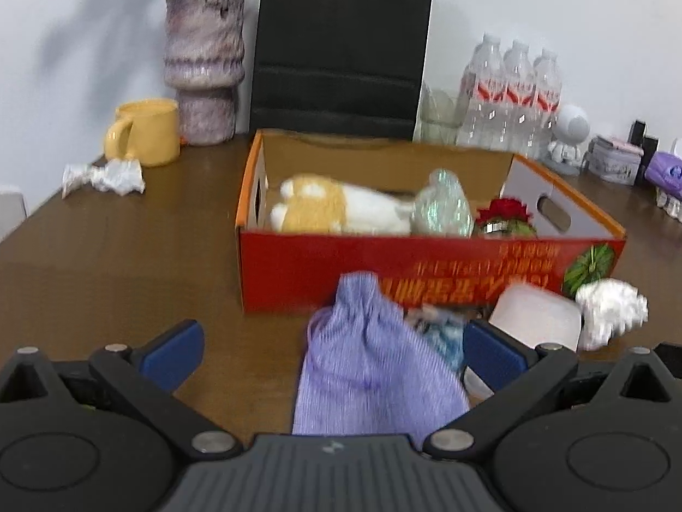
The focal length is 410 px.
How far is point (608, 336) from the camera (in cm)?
25.2
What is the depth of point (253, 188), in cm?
33.6
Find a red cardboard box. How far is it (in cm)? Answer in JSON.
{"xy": [390, 271], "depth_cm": 27.5}
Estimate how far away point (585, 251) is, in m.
0.292
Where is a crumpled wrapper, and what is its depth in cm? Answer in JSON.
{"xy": [104, 178], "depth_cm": 44.2}
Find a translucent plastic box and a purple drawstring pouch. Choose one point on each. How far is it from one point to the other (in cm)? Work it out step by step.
Translucent plastic box: at (538, 315), depth ≈ 24.2 cm
Purple drawstring pouch: at (369, 364), depth ≈ 23.0 cm
Gap across the image ≈ 11.7 cm
Depth gap = 24.2 - 23.0 = 1.2 cm
Total distance = √(gap across the image² + depth gap²) = √(11.7² + 1.2²) = 11.8 cm
